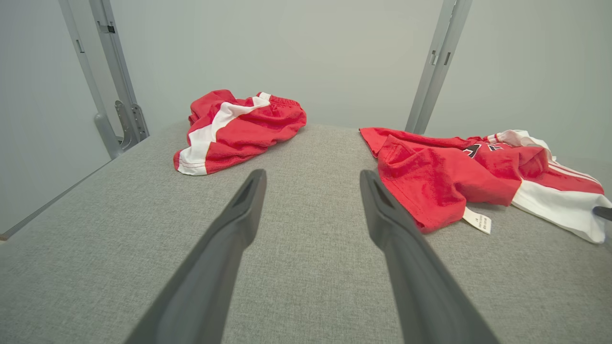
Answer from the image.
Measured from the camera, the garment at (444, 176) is 27.5 centimeters away.
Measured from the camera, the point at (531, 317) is 18.0 centimeters away.
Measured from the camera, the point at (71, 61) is 57.9 centimeters away.
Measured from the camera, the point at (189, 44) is 65.8 centimeters away.
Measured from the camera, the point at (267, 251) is 21.6 centimeters away.
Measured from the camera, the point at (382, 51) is 63.2 centimeters away.
